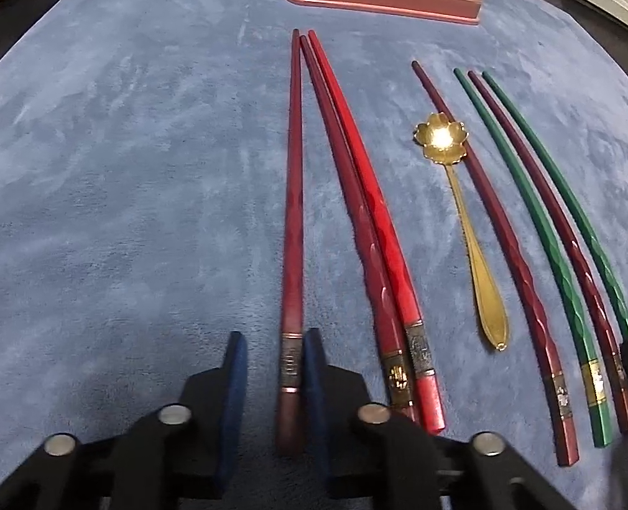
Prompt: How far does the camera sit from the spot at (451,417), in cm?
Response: 12.0 cm

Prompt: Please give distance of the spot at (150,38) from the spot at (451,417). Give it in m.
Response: 0.272 m

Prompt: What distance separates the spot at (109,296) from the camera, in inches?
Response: 4.9 in

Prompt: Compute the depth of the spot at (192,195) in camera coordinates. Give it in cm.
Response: 15.0 cm

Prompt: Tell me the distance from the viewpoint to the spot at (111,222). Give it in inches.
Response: 5.5 in

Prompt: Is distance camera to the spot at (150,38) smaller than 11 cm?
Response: no

